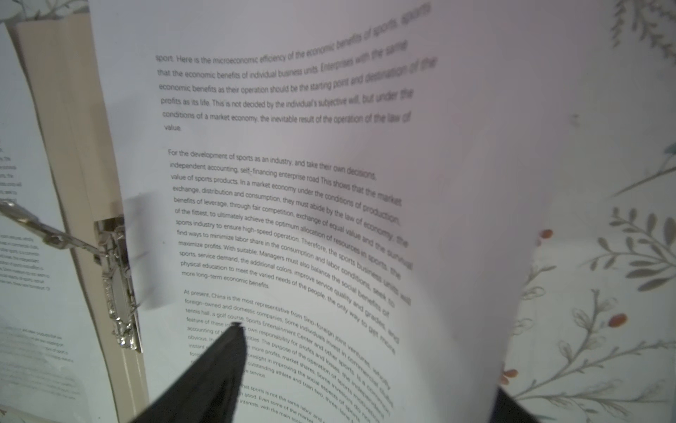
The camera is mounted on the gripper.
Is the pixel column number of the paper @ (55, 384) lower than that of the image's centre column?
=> yes
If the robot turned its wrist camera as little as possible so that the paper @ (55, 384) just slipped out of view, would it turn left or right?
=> right
